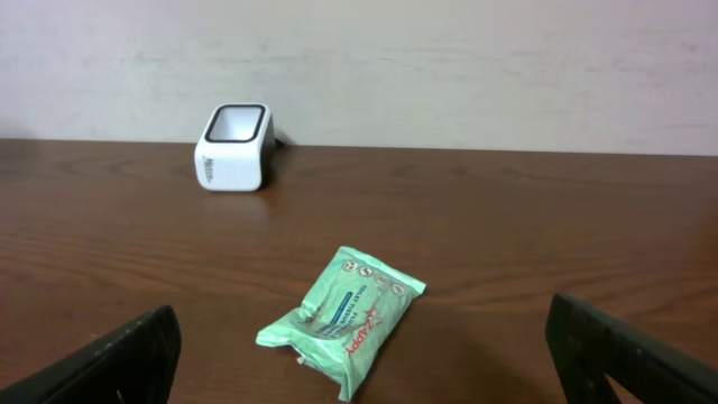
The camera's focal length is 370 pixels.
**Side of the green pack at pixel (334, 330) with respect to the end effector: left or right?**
left

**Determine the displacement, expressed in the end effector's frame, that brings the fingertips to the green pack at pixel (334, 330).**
1.5 cm to the left, then 11.9 cm down, then 12.4 cm forward

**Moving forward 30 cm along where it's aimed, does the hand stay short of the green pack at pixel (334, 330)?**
no

